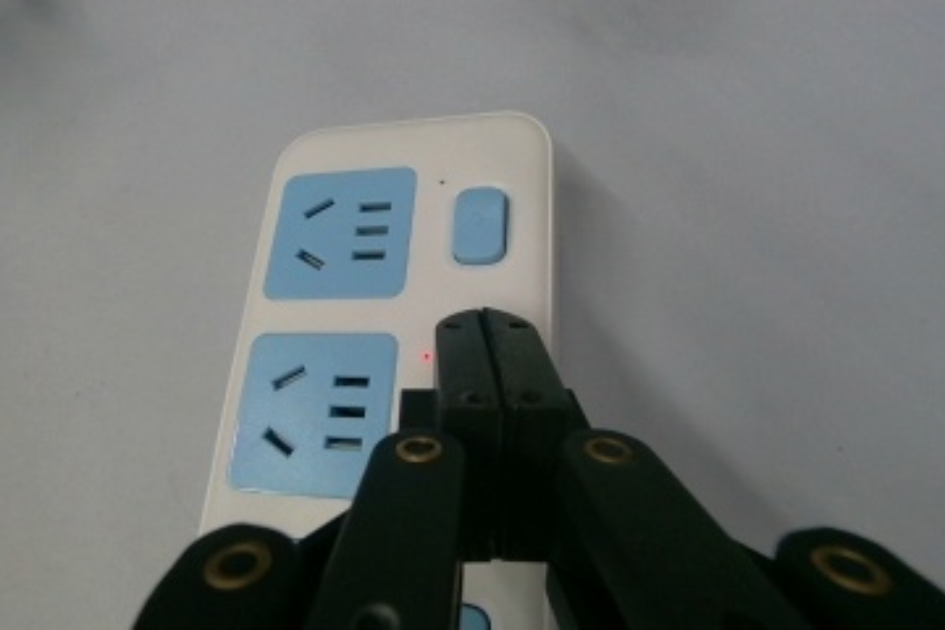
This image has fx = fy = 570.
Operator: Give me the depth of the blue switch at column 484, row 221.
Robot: roughly 12.3 centimetres
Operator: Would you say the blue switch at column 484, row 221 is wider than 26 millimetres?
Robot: no
